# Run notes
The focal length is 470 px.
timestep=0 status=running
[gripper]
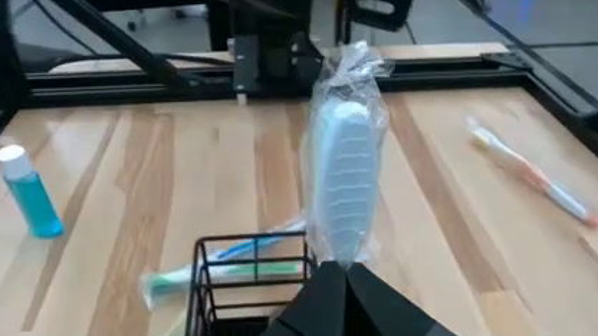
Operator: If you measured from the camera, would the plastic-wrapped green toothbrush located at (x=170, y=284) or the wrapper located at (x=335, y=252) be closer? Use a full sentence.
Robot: Checking the plastic-wrapped green toothbrush located at (x=170, y=284) against the wrapper located at (x=335, y=252), the one with less depth is the wrapper.
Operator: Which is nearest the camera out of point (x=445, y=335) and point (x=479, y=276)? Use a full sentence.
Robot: Between point (x=445, y=335) and point (x=479, y=276), the one more in the foreground is point (x=445, y=335).
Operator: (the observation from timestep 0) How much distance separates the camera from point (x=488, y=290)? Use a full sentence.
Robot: By my estimate, point (x=488, y=290) is 383 millimetres from the camera.
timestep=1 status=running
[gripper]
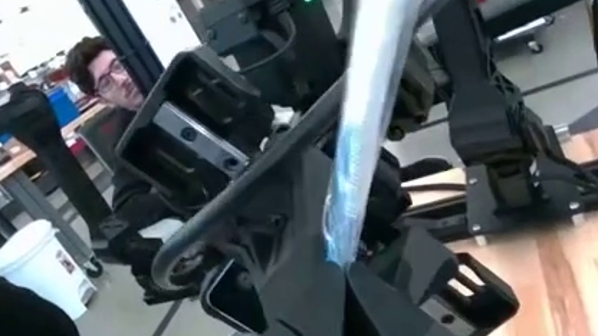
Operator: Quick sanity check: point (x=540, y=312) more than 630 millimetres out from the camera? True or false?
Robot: false
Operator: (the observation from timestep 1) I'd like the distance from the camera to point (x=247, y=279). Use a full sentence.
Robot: Measured from the camera, point (x=247, y=279) is 229 millimetres away.
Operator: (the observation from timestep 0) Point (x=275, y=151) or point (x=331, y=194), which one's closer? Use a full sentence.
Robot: Between point (x=331, y=194) and point (x=275, y=151), the lens is nearest to point (x=331, y=194).
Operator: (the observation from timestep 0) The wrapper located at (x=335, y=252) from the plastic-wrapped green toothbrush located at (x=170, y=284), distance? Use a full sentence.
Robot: A string stretched from the wrapper located at (x=335, y=252) to the plastic-wrapped green toothbrush located at (x=170, y=284) would measure 318 millimetres.
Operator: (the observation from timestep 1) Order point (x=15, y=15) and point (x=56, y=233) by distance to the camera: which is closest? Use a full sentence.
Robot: Depth-wise, of point (x=15, y=15) and point (x=56, y=233), the nearer is point (x=56, y=233).
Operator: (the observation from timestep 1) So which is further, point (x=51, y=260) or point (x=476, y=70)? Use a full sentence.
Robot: For point (x=51, y=260) versus point (x=476, y=70), the deeper object is point (x=51, y=260).
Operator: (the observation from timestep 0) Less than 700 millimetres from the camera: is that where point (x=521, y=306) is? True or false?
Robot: true
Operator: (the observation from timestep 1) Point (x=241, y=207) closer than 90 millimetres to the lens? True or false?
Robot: false
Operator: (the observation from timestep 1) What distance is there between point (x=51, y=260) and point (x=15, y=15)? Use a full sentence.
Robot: Going straight from point (x=51, y=260) to point (x=15, y=15) covers 2523 millimetres.
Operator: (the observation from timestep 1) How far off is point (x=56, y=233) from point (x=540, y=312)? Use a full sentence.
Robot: Measured point to point, point (x=540, y=312) and point (x=56, y=233) are 3390 millimetres apart.
